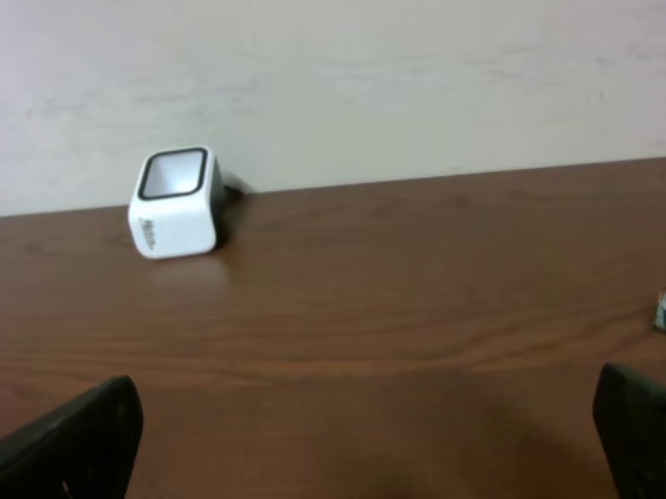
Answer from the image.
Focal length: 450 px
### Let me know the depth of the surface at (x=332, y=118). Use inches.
Depth: 22.1 inches.

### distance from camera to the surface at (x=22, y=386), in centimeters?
It's roughly 36.4 centimeters from the lens.

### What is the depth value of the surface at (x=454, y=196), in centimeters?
Somewhere near 54.3 centimeters.

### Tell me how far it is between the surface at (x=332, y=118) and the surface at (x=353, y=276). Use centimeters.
About 23.1 centimeters, straight-line.

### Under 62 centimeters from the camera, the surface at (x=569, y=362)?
yes

